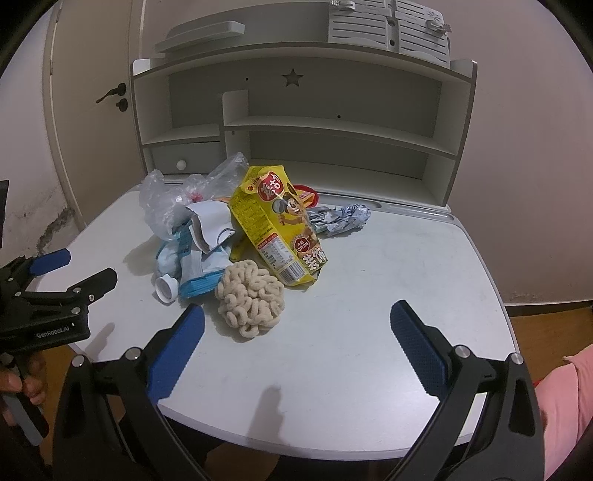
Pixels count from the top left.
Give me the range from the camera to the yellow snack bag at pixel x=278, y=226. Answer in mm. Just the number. 255
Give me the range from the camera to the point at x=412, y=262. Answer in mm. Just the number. 292
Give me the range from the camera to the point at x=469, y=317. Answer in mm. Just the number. 215
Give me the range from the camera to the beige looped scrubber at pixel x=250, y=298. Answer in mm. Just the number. 204
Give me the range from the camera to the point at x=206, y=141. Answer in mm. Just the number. 445
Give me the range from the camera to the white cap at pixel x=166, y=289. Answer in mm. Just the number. 226
